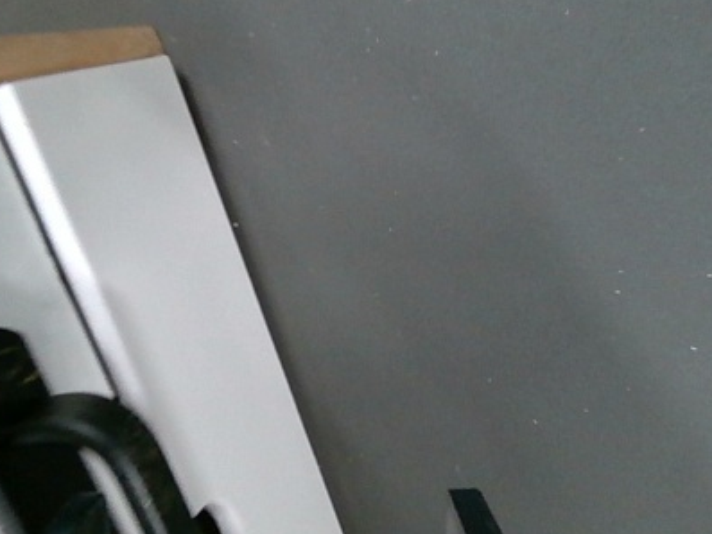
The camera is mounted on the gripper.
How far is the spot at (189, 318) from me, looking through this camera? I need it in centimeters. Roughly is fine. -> 24
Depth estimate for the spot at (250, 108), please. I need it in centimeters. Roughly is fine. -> 29
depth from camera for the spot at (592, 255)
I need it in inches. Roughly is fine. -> 11
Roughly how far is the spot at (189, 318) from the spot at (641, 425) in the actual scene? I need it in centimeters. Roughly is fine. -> 20
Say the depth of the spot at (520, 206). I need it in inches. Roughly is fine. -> 11
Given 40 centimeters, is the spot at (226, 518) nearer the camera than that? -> yes
